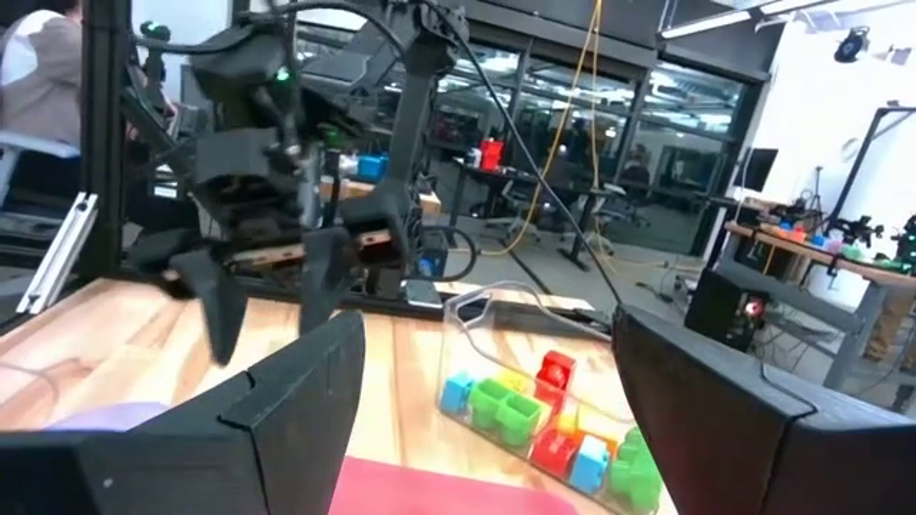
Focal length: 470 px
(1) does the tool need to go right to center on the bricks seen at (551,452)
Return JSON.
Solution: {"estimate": true}
